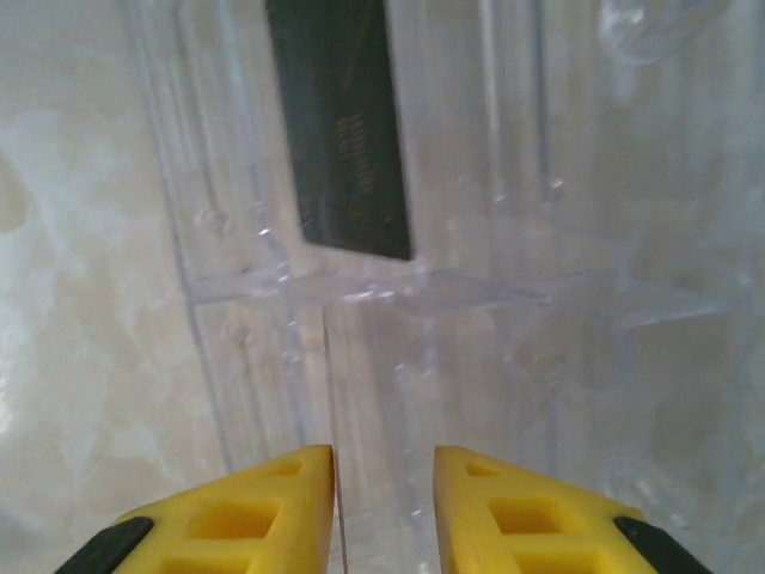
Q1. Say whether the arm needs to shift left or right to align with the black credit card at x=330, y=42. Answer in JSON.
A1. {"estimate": "left"}

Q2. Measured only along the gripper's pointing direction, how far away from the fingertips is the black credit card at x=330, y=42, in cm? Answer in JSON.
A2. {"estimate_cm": 3.2}

